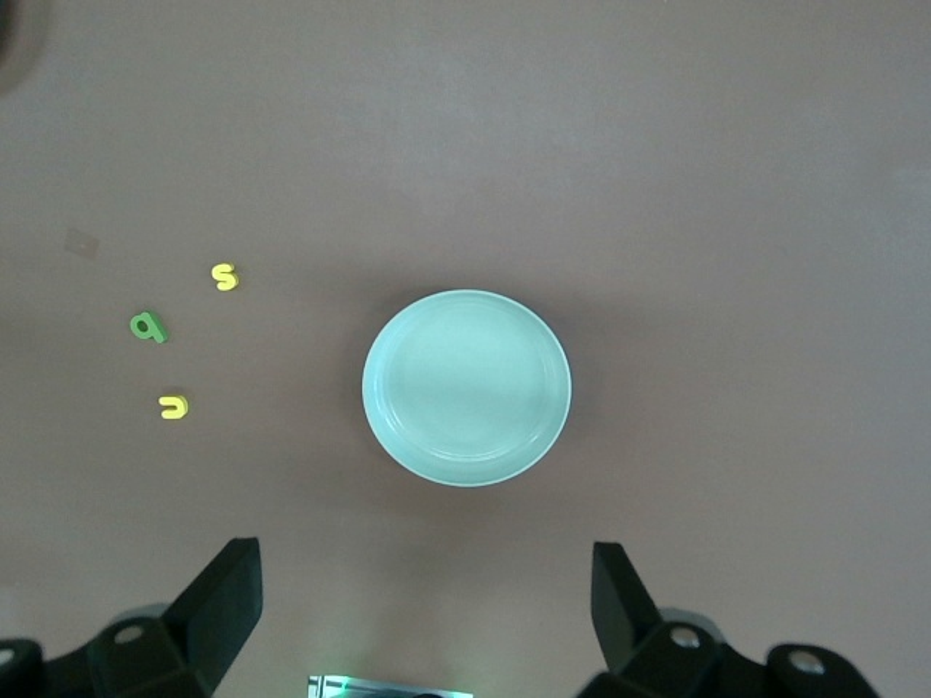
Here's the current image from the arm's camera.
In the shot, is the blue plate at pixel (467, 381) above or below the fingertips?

above

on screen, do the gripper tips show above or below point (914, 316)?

below

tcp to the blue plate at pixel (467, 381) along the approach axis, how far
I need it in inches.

15.4 inches

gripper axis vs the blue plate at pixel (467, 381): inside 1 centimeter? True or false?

false

